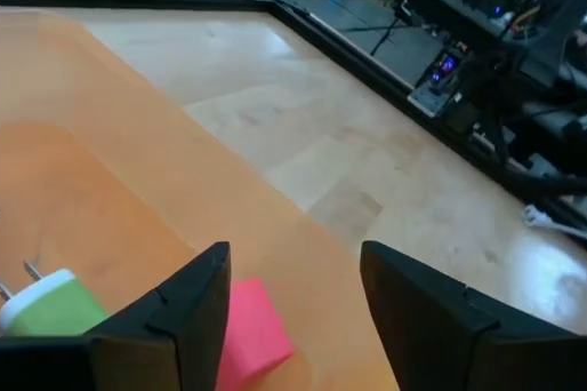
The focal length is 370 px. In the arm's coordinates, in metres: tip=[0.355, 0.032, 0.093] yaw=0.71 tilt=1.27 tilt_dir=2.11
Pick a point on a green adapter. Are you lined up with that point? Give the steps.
Green adapter: at (53, 305)
Where the gripper would land if lowered vertically: (177, 382)
Gap right in the image ≈ -0.061 m
Gap up in the image ≈ 0.005 m
Image right, in the arm's axes = (cos(yaw), sin(yaw)) = (cos(0.71), sin(0.71)) = (0.758, 0.652)
Image up, in the arm's axes = (-sin(yaw), cos(yaw)) = (-0.652, 0.758)
Move = gap right · image right + gap up · image up = -0.061 · (0.758, 0.652) + 0.005 · (-0.652, 0.758) = (-0.049, -0.036) m
New position = tip + move = (0.355, 0.032) + (-0.049, -0.036) = (0.306, -0.004) m
Length of the move = √((-0.049)² + (-0.036)²) = 0.061 m
Lined up (within 0.02 m)? 0.061 ≥ 0.02, so no
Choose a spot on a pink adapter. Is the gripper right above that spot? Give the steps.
Pink adapter: at (251, 327)
Where the gripper would land if lowered vertically: (177, 382)
Gap right in the image ≈ 0.018 m
Gap up in the image ≈ 0.013 m
Image right, in the arm's axes = (cos(yaw), sin(yaw)) = (cos(0.71), sin(0.71)) = (0.758, 0.652)
Image up, in the arm's axes = (-sin(yaw), cos(yaw)) = (-0.652, 0.758)
Move = gap right · image right + gap up · image up = 0.018 · (0.758, 0.652) + 0.013 · (-0.652, 0.758) = (0.005, 0.022) m
New position = tip + move = (0.355, 0.032) + (0.005, 0.022) = (0.360, 0.054) m
Length of the move = √(0.005² + 0.022²) = 0.023 m
Lined up (within 0.02 m)? 0.023 ≥ 0.02, so no
